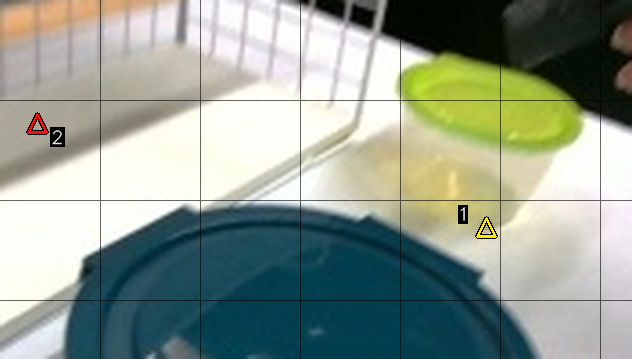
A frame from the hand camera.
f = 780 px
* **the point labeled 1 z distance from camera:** 17.6 inches
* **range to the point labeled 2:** 17.0 inches
